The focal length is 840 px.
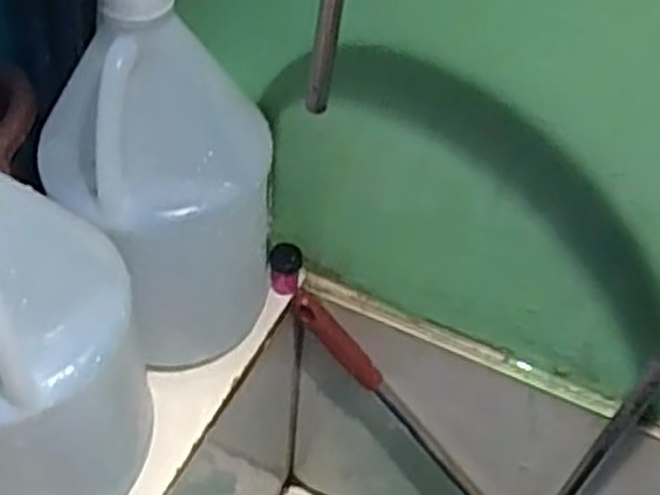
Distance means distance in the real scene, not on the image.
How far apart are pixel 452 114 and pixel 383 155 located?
70mm

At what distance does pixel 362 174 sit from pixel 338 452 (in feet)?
1.509

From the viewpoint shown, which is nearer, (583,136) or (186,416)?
(583,136)

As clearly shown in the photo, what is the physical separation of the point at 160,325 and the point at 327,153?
173 millimetres

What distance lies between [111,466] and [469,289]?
0.286m

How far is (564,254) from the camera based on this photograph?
57.6 cm

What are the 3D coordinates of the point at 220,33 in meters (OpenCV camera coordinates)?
(-0.074, -0.145, 0.566)

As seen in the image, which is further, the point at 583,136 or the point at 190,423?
the point at 190,423

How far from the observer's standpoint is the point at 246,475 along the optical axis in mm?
962

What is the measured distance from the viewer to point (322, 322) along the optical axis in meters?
0.709

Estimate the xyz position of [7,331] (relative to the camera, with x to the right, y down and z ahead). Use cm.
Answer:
(-15.5, 4.0, 40.1)

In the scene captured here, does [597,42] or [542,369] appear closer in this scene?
[597,42]

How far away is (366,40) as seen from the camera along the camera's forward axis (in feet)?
1.658

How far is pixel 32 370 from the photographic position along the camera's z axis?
16.79 inches

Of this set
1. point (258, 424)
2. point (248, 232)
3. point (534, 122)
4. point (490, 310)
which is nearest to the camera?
point (534, 122)

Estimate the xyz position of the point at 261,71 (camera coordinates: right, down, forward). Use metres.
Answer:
(-0.048, -0.122, 0.584)

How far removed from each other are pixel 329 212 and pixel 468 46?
0.200 metres

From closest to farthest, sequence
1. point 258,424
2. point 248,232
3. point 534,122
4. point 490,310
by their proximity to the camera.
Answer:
point 534,122 < point 248,232 < point 490,310 < point 258,424

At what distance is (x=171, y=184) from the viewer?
0.509 m

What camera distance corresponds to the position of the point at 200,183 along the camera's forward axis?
1.703ft

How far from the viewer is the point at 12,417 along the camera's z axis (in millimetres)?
421

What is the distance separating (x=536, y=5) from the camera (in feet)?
1.550

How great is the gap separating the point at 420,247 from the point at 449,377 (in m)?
0.139
